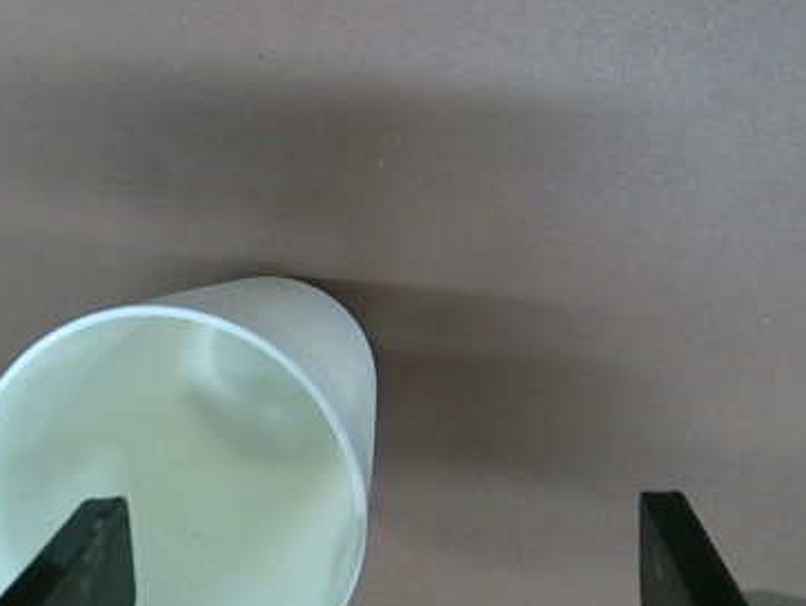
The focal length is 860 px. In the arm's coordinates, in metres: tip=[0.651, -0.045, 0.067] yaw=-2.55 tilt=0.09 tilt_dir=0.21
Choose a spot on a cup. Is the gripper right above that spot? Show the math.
Cup: at (217, 406)
Where the gripper would land: (384, 506)
Offset right in the image ≈ -0.056 m
Offset up in the image ≈ -0.005 m (as if seen from straight overhead; perspective puts the point's pixel above the landing spot)
Image right, in the arm's axes = (cos(yaw), sin(yaw)) = (cos(-2.55), sin(-2.55)) = (-0.830, -0.558)
Image up, in the arm's axes = (-sin(yaw), cos(yaw)) = (0.558, -0.830)
Move = offset right * image right + offset up * image up = -0.056 * (-0.830, -0.558) + (-0.005) * (0.558, -0.830) = (0.044, 0.035) m
Target = tip + move = (0.651, -0.045) + (0.044, 0.035) = (0.695, -0.010) m
Length of the move = sqrt(0.044^2 + 0.035^2) = 0.056 m
Lined up (within 0.02 m)? 0.056 >= 0.02, so no
